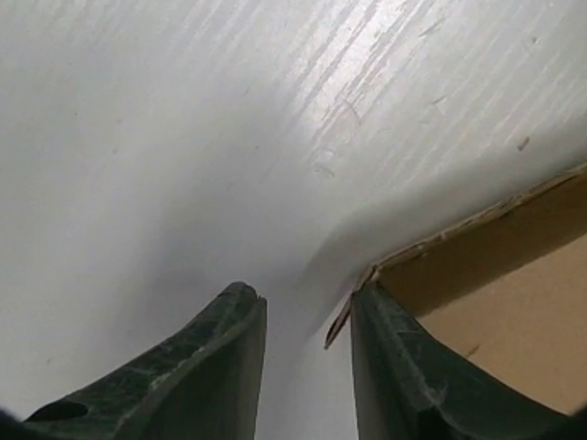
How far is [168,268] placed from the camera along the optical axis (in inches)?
6.66

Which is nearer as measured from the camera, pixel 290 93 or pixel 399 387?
pixel 399 387

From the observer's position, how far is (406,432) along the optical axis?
0.072 meters

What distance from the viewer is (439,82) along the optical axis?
0.165 meters

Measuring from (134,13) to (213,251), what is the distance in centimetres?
6.3

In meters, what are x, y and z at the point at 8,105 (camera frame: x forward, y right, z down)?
(0.153, -0.068, -0.028)

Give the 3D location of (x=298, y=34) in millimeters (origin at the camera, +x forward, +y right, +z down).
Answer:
(157, 1, -46)

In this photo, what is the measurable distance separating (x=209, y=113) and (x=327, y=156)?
3.2 cm

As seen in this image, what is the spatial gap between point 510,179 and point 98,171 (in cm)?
11.1

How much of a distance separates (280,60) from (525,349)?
0.304 ft

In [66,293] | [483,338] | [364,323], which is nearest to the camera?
[364,323]

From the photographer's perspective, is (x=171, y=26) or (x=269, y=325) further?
(x=269, y=325)

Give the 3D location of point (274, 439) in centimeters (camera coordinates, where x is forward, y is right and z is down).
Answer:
(18.7, -0.6, 6.5)

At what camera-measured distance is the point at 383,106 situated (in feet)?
0.541

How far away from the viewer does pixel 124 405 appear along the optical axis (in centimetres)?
7.6

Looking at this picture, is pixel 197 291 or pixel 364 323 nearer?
pixel 364 323

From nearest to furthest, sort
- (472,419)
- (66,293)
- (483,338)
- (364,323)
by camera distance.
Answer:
(472,419) → (364,323) → (483,338) → (66,293)

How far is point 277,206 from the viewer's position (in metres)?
0.168

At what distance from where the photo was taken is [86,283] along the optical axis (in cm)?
16.7

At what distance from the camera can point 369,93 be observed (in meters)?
0.164

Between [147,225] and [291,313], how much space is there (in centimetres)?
4.7

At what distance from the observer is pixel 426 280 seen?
151 millimetres

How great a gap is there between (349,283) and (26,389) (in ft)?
0.304
